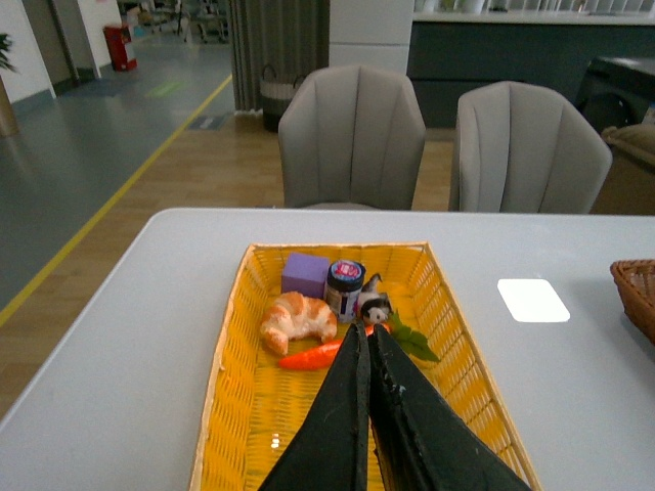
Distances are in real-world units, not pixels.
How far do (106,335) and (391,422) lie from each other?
57.6 centimetres

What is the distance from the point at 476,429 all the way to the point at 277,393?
0.210m

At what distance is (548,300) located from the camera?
622mm

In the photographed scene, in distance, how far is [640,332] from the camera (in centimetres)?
56.3

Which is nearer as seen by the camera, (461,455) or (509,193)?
(461,455)

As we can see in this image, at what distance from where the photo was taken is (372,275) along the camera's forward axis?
623 mm

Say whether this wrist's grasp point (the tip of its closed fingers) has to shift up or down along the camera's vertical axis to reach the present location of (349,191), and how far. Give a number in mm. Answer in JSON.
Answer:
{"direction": "up", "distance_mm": 219}

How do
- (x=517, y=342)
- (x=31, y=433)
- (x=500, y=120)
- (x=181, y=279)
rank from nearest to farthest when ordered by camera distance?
1. (x=31, y=433)
2. (x=517, y=342)
3. (x=181, y=279)
4. (x=500, y=120)

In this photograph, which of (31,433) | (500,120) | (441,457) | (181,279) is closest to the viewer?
(441,457)

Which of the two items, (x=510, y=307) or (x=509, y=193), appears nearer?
(x=510, y=307)

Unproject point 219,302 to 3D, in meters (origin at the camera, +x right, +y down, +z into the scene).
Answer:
(-0.159, 0.076, 0.606)

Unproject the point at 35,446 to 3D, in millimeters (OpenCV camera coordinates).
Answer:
(-301, 202, 418)

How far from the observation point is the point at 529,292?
63.9cm

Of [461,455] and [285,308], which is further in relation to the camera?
[285,308]

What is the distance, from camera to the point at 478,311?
59.5 cm

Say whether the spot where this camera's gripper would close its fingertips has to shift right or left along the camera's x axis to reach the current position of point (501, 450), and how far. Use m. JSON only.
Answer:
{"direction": "right", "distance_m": 0.149}

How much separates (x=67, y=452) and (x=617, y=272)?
2.378 ft

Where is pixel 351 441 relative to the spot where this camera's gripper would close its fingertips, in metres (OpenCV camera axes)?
(-0.005, 0.008, -0.039)

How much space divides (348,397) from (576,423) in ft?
1.601

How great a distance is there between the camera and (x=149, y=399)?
1.520 feet

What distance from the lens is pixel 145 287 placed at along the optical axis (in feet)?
2.088

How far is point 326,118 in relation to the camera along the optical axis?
1231 millimetres

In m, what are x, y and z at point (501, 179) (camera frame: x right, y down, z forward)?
(0.507, -0.207, 1.177)

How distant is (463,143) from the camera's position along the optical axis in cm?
107.3

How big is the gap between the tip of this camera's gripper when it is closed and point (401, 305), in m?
0.497

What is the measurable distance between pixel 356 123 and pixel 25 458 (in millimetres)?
1097

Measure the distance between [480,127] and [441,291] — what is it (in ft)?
2.413
